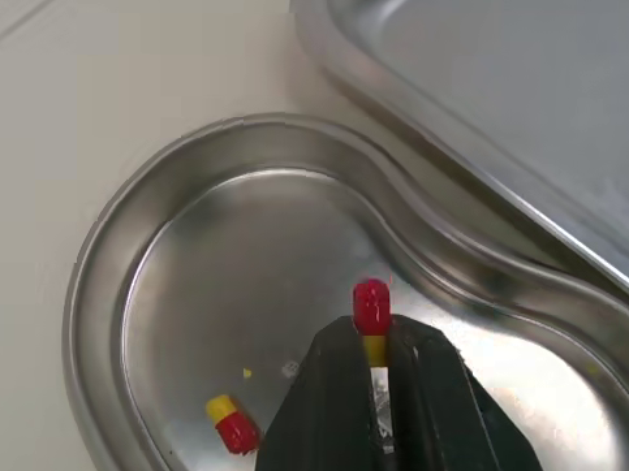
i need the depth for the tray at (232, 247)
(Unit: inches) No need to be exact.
Roughly 7 inches
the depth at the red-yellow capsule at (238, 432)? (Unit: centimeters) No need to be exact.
Roughly 15 centimeters
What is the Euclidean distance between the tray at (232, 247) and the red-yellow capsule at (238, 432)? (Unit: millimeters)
Roughly 64 millimeters
